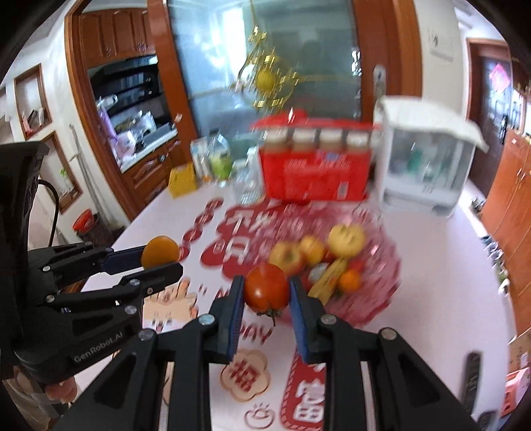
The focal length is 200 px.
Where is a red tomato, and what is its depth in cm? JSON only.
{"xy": [267, 287], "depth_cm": 10.9}
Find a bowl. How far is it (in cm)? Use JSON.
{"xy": [382, 265], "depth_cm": 32.3}
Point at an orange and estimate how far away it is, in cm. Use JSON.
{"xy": [161, 251], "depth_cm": 14.4}
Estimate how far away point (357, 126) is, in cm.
41.0
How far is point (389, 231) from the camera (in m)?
0.438
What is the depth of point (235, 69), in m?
0.509
